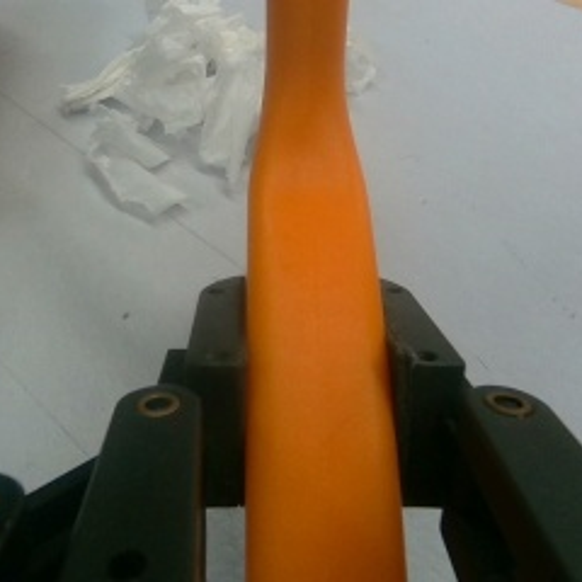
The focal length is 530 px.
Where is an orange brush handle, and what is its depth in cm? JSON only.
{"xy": [323, 491], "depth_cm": 7.3}
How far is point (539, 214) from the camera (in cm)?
23.8
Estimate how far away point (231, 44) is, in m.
0.267
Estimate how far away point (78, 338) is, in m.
0.201
